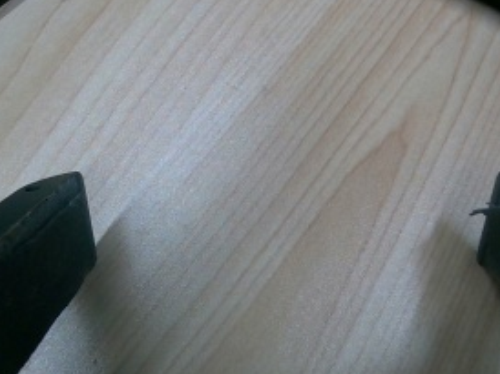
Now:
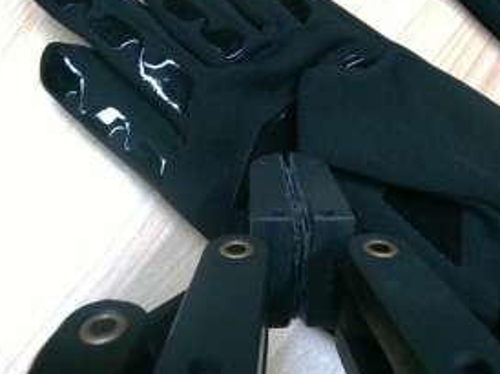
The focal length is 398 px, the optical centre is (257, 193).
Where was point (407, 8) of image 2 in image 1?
out of view
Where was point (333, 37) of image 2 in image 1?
out of view
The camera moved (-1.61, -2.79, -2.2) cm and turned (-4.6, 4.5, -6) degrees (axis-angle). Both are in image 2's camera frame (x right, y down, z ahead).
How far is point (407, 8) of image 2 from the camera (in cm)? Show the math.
In image 1: out of view, so can't triangulate
Depth by eye ≈ 16.3 cm
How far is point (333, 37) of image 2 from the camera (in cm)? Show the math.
In image 1: out of view, so can't triangulate
Depth by eye ≈ 13.0 cm
